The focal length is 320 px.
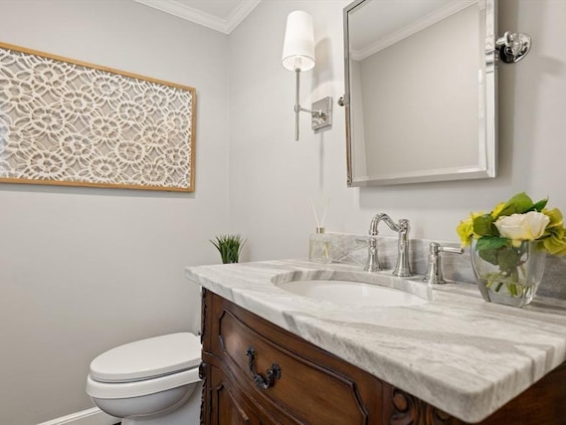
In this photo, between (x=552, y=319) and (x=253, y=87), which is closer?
(x=552, y=319)

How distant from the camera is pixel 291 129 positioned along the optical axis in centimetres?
152

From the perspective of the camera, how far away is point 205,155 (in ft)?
6.78

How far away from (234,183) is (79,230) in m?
0.88

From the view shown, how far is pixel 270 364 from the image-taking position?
2.13 ft

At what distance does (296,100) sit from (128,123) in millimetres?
1020

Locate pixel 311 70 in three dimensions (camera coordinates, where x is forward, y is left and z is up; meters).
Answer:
(1.39, -0.13, 0.62)

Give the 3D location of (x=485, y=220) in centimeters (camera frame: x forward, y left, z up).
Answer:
(60, -39, -2)

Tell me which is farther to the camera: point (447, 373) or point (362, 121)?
point (362, 121)

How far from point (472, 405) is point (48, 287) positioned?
1875mm

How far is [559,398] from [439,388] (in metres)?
0.34

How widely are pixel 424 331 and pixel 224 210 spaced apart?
1784mm

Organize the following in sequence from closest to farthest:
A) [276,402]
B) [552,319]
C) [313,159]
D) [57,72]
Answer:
[552,319] → [276,402] → [313,159] → [57,72]

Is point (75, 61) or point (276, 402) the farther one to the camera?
point (75, 61)

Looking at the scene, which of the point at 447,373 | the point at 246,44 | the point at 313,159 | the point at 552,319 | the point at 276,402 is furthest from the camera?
the point at 246,44

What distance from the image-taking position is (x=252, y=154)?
73.1 inches

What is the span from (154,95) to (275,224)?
3.45ft

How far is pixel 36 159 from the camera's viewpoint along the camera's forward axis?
1.58 metres

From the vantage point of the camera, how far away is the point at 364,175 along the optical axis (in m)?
1.11

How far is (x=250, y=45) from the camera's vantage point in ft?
6.23

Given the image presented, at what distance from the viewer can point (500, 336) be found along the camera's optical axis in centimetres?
44

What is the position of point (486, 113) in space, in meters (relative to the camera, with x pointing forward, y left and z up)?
(0.76, -0.49, 0.24)

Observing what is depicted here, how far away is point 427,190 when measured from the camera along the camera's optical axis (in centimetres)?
92
